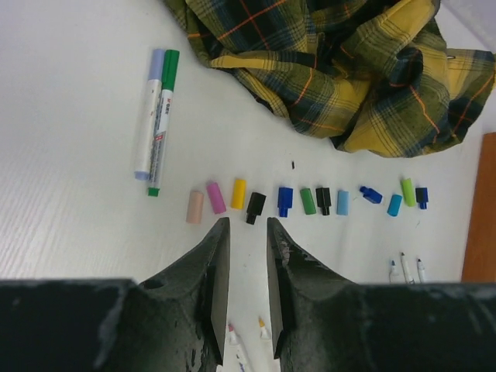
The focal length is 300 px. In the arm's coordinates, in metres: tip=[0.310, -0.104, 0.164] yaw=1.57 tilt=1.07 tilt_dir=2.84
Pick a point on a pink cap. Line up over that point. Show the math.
Pink cap: at (212, 187)
Where the gripper would land: (171, 222)
Gap right in the image ~ 0.038 m
Gap up in the image ~ 0.033 m
Image right, in the arm's axes = (cos(yaw), sin(yaw)) = (cos(1.57), sin(1.57)) = (0.001, 1.000)
Image up, in the arm's axes = (-sin(yaw), cos(yaw)) = (-1.000, 0.001)
Move = gap right * image right + gap up * image up = 0.038 * (0.001, 1.000) + 0.033 * (-1.000, 0.001) = (-0.033, 0.038) m
Goal = tip + move = (0.310, -0.104) + (-0.033, 0.038) = (0.277, -0.066) m
Length of the move = sqrt((-0.033)**2 + 0.038**2) = 0.050 m
Lined up already (within 0.02 m)? 0.050 >= 0.02, so no
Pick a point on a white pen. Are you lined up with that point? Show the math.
White pen: at (405, 263)
Where the gripper would land: (171, 222)
Gap right in the image ~ 0.334 m
Gap up in the image ~ -0.064 m
Image right, in the arm's axes = (cos(yaw), sin(yaw)) = (cos(1.57), sin(1.57)) = (0.001, 1.000)
Image up, in the arm's axes = (-sin(yaw), cos(yaw)) = (-1.000, 0.001)
Move = gap right * image right + gap up * image up = 0.334 * (0.001, 1.000) + (-0.064) * (-1.000, 0.001) = (0.064, 0.334) m
Goal = tip + move = (0.310, -0.104) + (0.064, 0.334) = (0.374, 0.230) m
Length of the move = sqrt(0.064**2 + 0.334**2) = 0.340 m
Lined up (within 0.02 m)? 0.340 >= 0.02, so no
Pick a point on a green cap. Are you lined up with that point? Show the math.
Green cap: at (171, 60)
Where the gripper would land: (171, 222)
Gap right in the image ~ -0.007 m
Gap up in the image ~ 0.151 m
Image right, in the arm's axes = (cos(yaw), sin(yaw)) = (cos(1.57), sin(1.57)) = (0.001, 1.000)
Image up, in the arm's axes = (-sin(yaw), cos(yaw)) = (-1.000, 0.001)
Move = gap right * image right + gap up * image up = -0.007 * (0.001, 1.000) + 0.151 * (-1.000, 0.001) = (-0.151, -0.007) m
Goal = tip + move = (0.310, -0.104) + (-0.151, -0.007) = (0.159, -0.111) m
Length of the move = sqrt((-0.151)**2 + (-0.007)**2) = 0.151 m
Lined up (within 0.02 m)? 0.151 >= 0.02, so no
